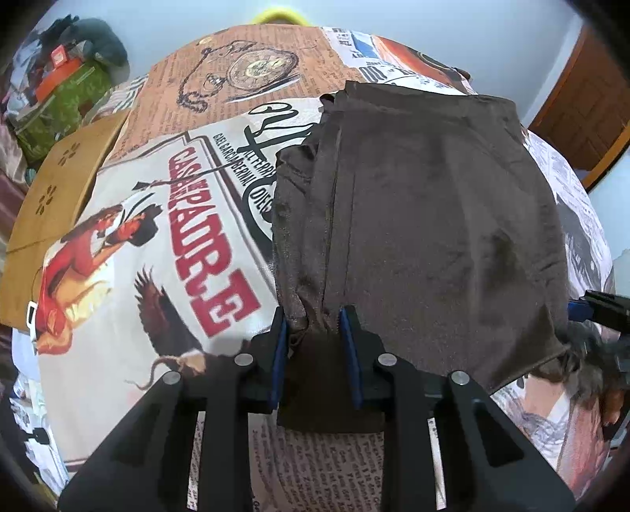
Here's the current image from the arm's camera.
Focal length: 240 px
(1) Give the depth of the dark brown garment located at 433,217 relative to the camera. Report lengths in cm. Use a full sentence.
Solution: The camera sees the dark brown garment located at 433,217 at a depth of 14 centimeters.
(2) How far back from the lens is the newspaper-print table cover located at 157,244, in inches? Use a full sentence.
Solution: The camera sees the newspaper-print table cover located at 157,244 at a depth of 6 inches.
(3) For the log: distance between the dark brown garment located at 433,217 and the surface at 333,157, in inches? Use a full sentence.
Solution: In the real scene, the dark brown garment located at 433,217 and the surface at 333,157 are separated by 3 inches, point to point.
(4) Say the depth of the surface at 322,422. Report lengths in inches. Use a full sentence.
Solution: From the viewpoint of this photo, the surface at 322,422 is 4 inches away.
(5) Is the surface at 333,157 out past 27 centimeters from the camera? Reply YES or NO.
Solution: NO.
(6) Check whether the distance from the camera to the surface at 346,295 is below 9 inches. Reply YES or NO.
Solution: YES.
